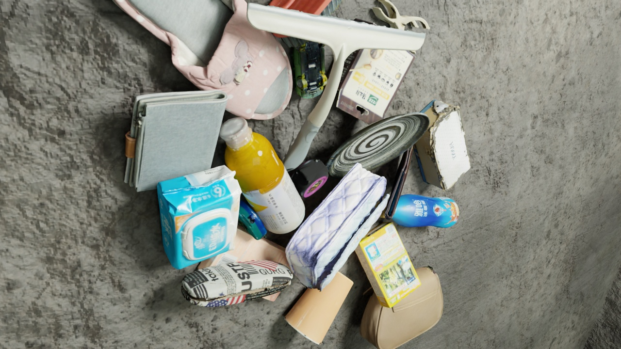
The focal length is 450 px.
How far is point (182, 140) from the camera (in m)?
0.49
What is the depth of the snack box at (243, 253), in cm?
68.5
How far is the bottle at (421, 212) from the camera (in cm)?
87.0
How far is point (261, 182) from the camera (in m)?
0.57
